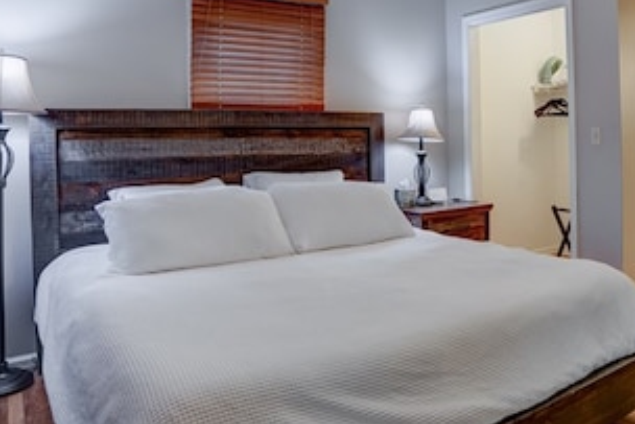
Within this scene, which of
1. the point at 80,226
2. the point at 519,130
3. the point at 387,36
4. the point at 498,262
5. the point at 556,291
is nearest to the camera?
the point at 556,291

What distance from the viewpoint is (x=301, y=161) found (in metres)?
3.87

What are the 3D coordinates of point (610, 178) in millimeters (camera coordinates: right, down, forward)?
(1873, -207, 3467)

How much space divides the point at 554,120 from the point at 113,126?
13.3ft

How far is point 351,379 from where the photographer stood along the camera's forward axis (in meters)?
1.62

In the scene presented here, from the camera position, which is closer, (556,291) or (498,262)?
(556,291)

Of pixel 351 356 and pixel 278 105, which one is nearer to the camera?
pixel 351 356

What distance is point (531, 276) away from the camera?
2227 mm

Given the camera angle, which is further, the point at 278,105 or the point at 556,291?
the point at 278,105

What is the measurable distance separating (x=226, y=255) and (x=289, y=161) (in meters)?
1.24

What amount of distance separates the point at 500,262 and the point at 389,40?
2.43 m

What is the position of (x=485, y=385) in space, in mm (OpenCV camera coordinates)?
(525, 521, 1816)

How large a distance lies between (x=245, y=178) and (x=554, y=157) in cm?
334

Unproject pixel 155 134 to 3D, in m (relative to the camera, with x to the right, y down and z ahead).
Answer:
(-0.91, -0.47, 3.48)

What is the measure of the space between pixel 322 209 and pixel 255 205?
1.14 ft

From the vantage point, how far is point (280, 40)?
3.87 metres

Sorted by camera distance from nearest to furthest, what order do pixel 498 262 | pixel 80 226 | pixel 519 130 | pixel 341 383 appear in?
pixel 341 383, pixel 498 262, pixel 80 226, pixel 519 130

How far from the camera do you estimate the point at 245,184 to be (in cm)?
363

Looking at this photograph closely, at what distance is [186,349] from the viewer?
1.67 metres

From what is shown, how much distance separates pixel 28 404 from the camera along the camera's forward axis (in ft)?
9.83

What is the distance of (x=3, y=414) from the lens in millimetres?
2913

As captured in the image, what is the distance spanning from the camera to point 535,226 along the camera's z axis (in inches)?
210

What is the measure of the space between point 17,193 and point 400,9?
112 inches
